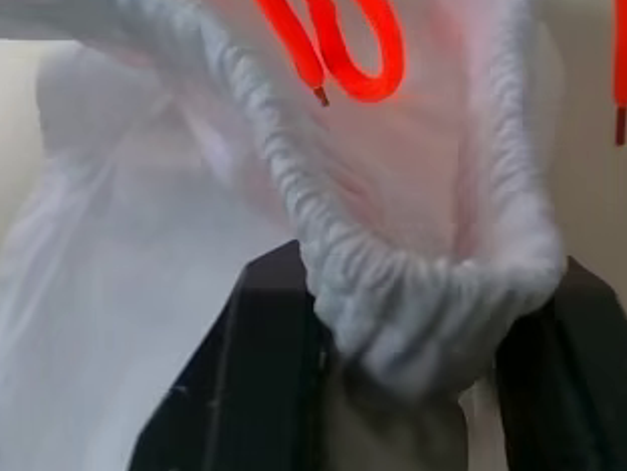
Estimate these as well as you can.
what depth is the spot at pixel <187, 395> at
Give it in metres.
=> That's 0.064 metres.
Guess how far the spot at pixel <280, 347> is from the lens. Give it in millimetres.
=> It's roughly 65 millimetres from the lens.
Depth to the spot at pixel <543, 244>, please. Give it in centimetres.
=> 6.8 centimetres, roughly.
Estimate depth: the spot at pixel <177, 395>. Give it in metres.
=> 0.064 metres from the camera.
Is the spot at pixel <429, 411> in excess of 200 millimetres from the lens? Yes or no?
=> no
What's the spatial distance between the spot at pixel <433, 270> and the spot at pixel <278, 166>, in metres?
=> 0.017 metres or so.
